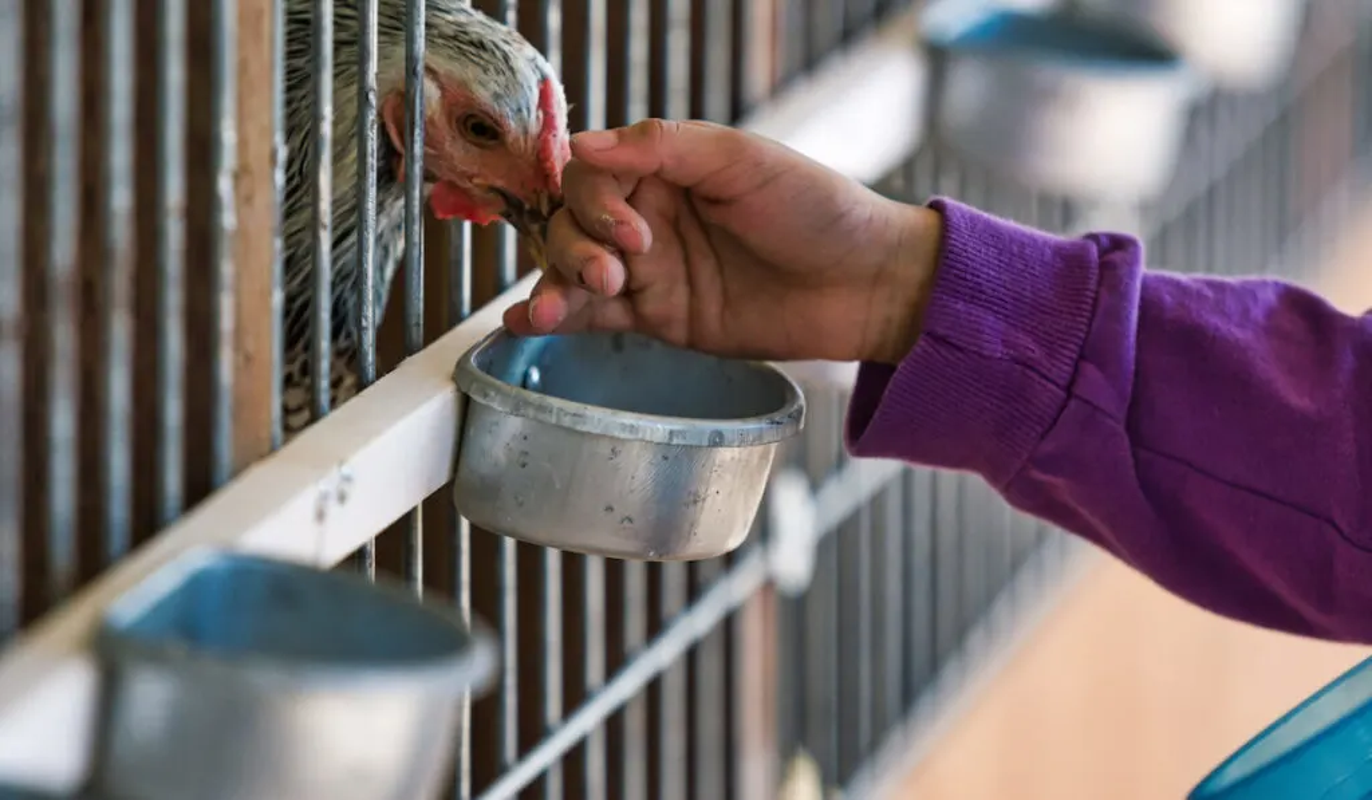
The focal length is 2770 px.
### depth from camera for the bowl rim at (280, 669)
I'd estimate 677 mm.

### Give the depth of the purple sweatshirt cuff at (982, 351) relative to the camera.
It's roughly 977 mm from the lens.

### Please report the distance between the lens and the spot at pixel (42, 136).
Somewhere near 782 mm.

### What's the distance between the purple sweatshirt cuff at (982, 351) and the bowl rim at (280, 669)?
Close to 372 mm.

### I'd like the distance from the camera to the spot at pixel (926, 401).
981 mm from the camera.

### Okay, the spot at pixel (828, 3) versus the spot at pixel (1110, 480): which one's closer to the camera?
Looks like the spot at pixel (1110, 480).

